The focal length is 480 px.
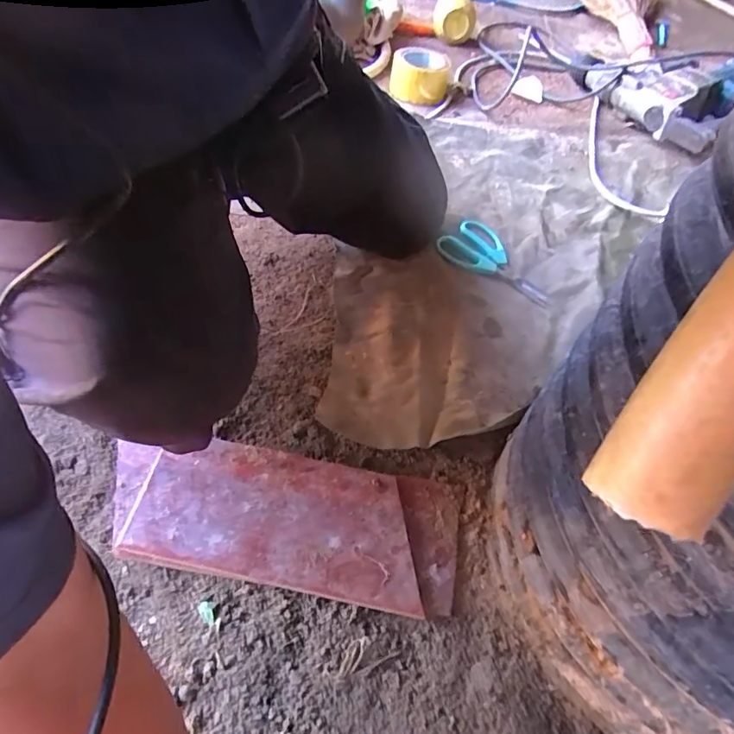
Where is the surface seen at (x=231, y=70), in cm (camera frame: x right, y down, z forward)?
(-6.8, -14.9, 24.2)

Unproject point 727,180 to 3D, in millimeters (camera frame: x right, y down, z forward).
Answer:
(149, -77, 199)

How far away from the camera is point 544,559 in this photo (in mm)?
350

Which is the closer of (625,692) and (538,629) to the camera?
(625,692)

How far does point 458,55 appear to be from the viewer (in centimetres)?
108.0

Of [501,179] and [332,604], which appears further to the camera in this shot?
[501,179]

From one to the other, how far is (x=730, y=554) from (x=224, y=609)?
0.374m

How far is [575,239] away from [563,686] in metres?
0.606

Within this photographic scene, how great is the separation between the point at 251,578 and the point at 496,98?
96.8 cm

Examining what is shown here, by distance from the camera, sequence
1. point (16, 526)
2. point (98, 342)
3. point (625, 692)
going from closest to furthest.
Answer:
point (16, 526), point (98, 342), point (625, 692)

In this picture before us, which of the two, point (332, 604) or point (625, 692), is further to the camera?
point (332, 604)

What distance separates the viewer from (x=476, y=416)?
0.533 metres

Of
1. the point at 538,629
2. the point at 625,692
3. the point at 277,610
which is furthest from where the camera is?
the point at 277,610

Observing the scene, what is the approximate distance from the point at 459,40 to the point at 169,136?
3.559 feet

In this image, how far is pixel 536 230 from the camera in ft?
2.473

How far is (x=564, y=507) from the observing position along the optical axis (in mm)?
316

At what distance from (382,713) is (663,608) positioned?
0.249 meters

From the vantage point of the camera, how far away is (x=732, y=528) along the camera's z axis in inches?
7.94

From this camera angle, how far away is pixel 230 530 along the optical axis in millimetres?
446

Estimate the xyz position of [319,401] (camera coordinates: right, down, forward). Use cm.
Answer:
(-5.1, 3.7, 52.4)

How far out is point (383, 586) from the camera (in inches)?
16.76

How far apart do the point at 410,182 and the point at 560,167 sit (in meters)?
0.410

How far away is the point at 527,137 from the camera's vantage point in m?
0.889
